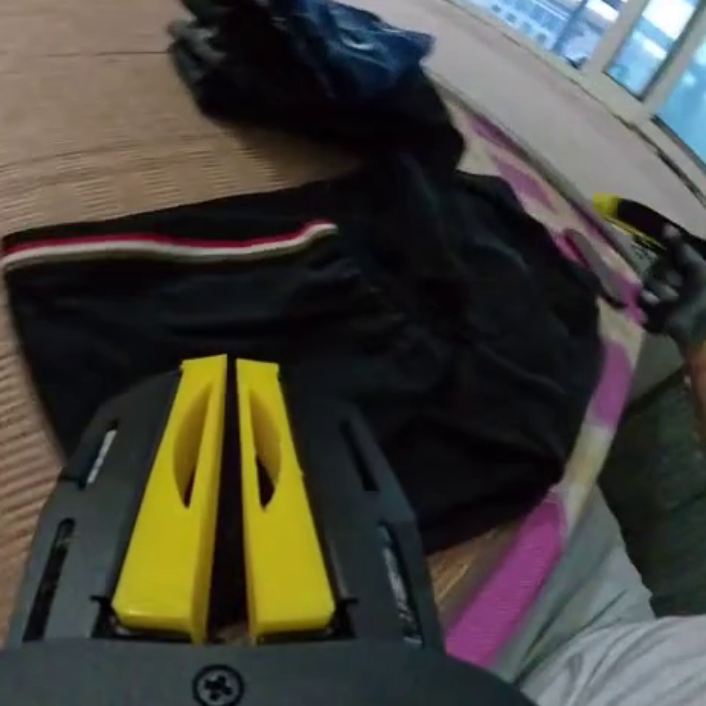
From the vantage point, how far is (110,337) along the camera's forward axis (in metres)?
0.22

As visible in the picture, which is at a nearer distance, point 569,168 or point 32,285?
point 32,285

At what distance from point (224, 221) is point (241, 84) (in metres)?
0.25

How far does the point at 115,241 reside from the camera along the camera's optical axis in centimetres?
24.0

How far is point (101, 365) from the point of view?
20.8cm

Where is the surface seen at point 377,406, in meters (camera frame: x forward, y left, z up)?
(0.281, -0.016, -0.034)

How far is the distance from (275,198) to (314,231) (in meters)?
0.06

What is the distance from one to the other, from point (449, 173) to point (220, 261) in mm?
397

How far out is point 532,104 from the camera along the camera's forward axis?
1069 mm

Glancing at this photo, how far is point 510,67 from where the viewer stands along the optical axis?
106.2 cm

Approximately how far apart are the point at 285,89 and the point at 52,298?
0.38m

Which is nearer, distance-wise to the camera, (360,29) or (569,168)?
(360,29)

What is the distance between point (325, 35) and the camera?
40.0 cm

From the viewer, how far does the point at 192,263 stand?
27.4 cm

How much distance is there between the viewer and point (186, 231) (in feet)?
0.93

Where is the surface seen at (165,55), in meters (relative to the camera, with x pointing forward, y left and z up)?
(0.514, 0.256, 0.460)

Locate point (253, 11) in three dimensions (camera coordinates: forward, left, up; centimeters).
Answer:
(39.2, 8.7, 39.4)

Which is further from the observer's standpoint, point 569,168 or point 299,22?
point 569,168

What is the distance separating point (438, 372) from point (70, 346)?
0.25 meters

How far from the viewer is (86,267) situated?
228mm

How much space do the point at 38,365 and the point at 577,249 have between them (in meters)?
0.87

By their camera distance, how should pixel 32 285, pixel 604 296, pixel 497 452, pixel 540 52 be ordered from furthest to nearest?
1. pixel 540 52
2. pixel 604 296
3. pixel 497 452
4. pixel 32 285

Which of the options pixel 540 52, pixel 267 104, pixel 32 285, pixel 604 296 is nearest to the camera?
pixel 32 285
